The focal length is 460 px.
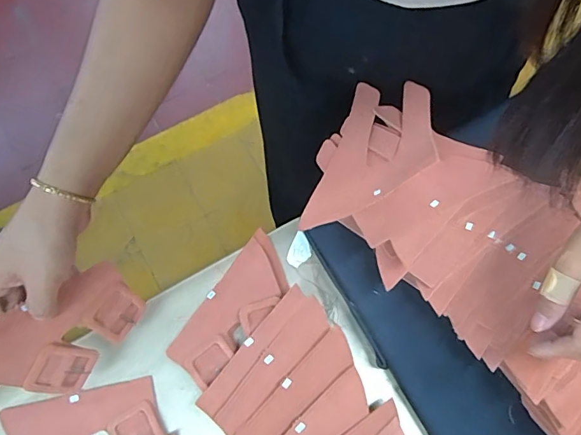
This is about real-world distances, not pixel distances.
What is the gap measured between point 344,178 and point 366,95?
11.6cm

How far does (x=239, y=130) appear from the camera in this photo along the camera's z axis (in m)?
1.38

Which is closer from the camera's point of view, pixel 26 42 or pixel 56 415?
pixel 56 415

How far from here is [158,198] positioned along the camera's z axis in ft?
4.27

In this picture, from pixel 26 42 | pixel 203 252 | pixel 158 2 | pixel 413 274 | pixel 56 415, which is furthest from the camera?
pixel 26 42

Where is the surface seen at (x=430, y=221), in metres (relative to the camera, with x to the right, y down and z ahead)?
(0.133, 0.004, 0.426)

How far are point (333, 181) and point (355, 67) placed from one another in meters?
0.13

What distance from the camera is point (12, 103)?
5.041 feet

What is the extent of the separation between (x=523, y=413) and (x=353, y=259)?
21.3 centimetres

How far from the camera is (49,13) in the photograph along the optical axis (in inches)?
65.54

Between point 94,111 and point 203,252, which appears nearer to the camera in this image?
point 94,111

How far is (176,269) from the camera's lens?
1275 mm

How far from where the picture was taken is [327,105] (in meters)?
0.60

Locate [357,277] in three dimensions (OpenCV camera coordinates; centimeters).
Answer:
(6.9, 6.1, 46.0)

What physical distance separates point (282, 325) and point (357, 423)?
0.12 metres

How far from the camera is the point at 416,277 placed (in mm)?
415

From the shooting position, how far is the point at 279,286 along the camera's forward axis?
0.49m

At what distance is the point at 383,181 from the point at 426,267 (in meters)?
0.10

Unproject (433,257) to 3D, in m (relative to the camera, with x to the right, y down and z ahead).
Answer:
(0.133, 0.038, 0.417)

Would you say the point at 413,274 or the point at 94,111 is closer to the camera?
the point at 94,111

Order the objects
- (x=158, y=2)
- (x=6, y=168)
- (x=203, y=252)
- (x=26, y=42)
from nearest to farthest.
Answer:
(x=158, y=2) < (x=203, y=252) < (x=6, y=168) < (x=26, y=42)

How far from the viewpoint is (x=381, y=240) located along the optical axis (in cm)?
43.1

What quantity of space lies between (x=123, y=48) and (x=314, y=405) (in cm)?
35.0
